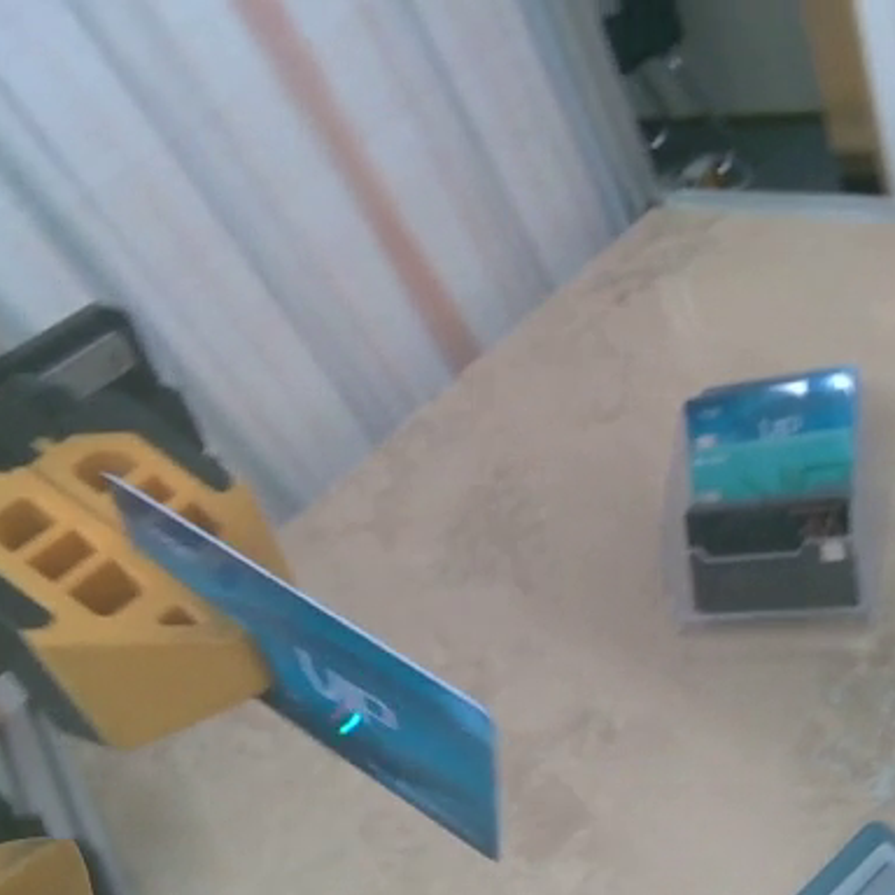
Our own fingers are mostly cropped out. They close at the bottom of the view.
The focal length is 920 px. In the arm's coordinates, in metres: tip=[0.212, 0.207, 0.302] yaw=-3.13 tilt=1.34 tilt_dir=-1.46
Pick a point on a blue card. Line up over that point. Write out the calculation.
Blue card: pixel (383, 712)
Going straight down, the gripper lands: below the image
Error right in the image: about -0.039 m
Error up in the image: about 0.049 m
Image right, in the arm's axes = (cos(yaw), sin(yaw)) = (cos(-3.13), sin(-3.13)) = (-1.000, -0.012)
Image up, in the arm's axes = (-sin(yaw), cos(yaw)) = (0.012, -1.000)
Move = error right * image right + error up * image up = -0.039 * (-1.000, -0.012) + 0.049 * (0.012, -1.000) = (0.040, -0.049) m
Target = tip + move = (0.212, 0.207) + (0.040, -0.049) = (0.252, 0.158) m
Length of the move = sqrt(0.040^2 + (-0.049)^2) = 0.063 m
Already lined up (within 0.02 m)? 0.063 >= 0.02, so no
